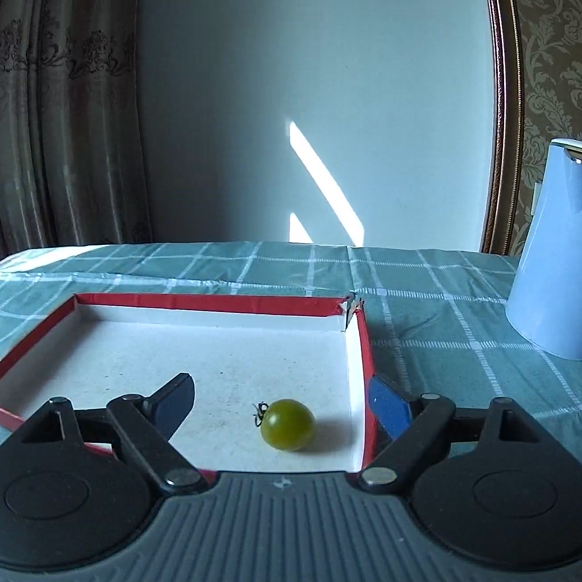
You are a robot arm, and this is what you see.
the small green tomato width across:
3.7 centimetres
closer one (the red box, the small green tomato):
the small green tomato
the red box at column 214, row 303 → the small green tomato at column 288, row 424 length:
17.2 centimetres
